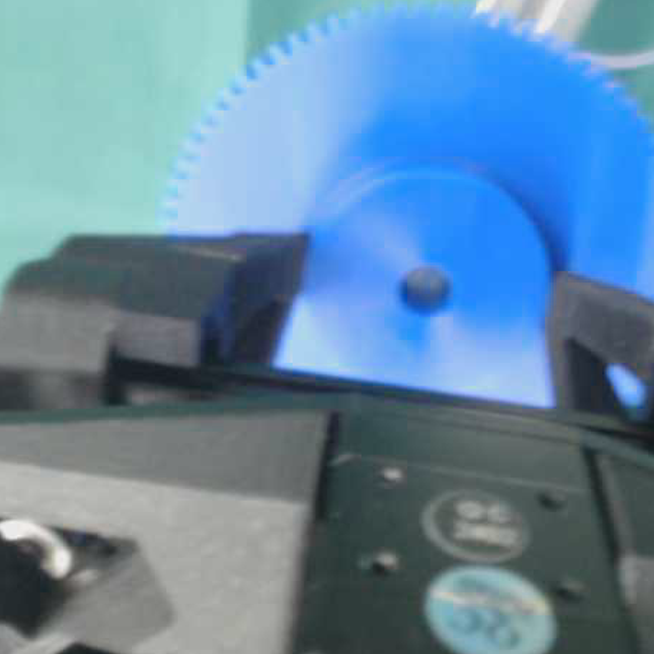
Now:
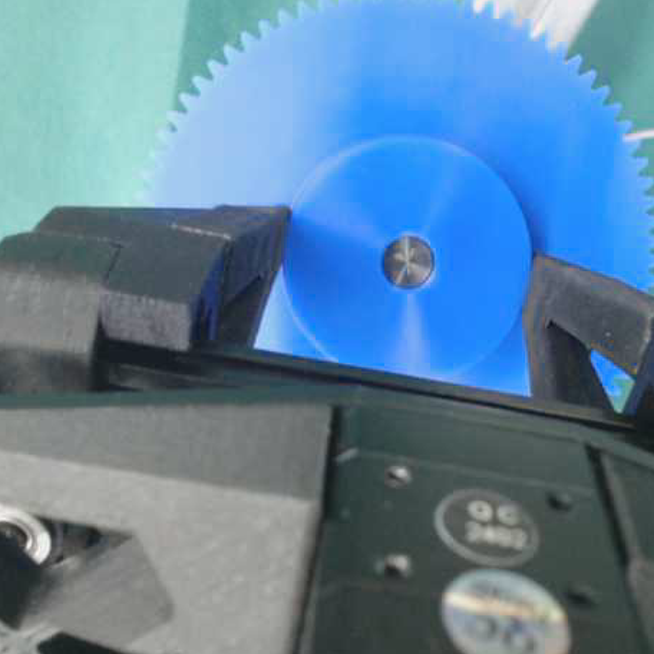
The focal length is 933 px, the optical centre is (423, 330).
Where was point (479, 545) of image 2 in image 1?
moved
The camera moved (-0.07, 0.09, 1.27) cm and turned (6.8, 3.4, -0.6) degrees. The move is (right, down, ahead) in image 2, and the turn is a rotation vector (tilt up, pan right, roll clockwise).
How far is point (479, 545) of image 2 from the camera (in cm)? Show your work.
Same point in image 1: it moved, so can't triangulate
Depth by eye ≈ 8.8 cm
